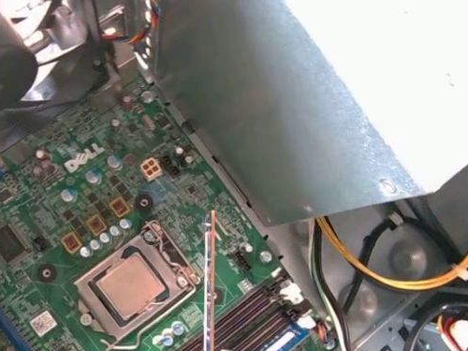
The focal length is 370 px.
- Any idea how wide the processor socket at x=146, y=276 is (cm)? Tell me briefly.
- The physical width of the processor socket at x=146, y=276 comes out to 4.8 centimetres.
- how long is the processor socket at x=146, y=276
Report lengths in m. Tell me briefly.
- At its longest, the processor socket at x=146, y=276 measures roughly 0.067 metres.
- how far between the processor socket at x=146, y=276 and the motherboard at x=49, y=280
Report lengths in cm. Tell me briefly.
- The 3D distance between the processor socket at x=146, y=276 and the motherboard at x=49, y=280 comes to 6.1 centimetres.
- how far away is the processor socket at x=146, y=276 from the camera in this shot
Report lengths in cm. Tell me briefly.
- From the lens, the processor socket at x=146, y=276 is about 23.3 centimetres away.
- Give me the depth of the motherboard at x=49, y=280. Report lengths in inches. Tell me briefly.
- The estimated depth of the motherboard at x=49, y=280 from the camera is 9.1 inches.
